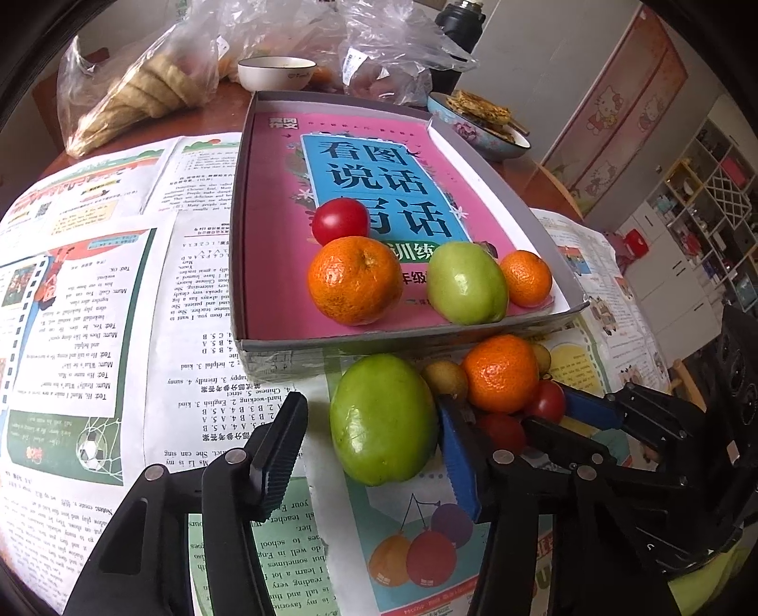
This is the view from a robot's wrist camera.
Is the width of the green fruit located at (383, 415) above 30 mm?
yes
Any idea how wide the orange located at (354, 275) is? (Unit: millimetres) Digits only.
41
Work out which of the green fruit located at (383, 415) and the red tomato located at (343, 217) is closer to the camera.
green fruit
